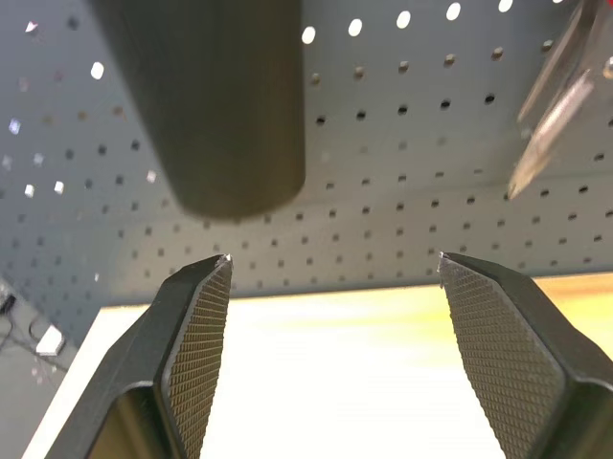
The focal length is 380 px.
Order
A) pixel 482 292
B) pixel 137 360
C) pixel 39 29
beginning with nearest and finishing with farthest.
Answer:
1. pixel 137 360
2. pixel 482 292
3. pixel 39 29

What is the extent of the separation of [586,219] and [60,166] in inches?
14.34

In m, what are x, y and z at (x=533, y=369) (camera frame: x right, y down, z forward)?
(0.039, 0.024, 0.064)

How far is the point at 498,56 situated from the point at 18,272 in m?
0.42

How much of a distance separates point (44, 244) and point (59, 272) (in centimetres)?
4.0

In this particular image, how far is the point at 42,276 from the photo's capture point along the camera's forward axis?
0.35 m

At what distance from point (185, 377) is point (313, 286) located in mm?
267

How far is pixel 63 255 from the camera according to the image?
0.33 metres

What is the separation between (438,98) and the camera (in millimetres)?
201

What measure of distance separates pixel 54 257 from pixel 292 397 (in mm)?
242

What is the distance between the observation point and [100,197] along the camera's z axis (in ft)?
0.87

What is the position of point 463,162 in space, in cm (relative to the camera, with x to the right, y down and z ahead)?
(9.6, -4.3, 23.1)

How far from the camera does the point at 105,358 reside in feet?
0.21

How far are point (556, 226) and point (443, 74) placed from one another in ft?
0.52

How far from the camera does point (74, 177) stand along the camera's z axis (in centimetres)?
25.3

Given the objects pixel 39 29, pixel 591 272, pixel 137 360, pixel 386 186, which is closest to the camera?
pixel 137 360

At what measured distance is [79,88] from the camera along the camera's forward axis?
205mm

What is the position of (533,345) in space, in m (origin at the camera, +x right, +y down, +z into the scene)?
(0.039, 0.020, 0.064)

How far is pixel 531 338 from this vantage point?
0.06 m

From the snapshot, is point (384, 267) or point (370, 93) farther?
point (384, 267)

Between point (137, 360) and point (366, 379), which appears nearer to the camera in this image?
point (137, 360)

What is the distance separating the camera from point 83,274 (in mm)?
343

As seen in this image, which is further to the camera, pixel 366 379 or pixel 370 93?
pixel 366 379
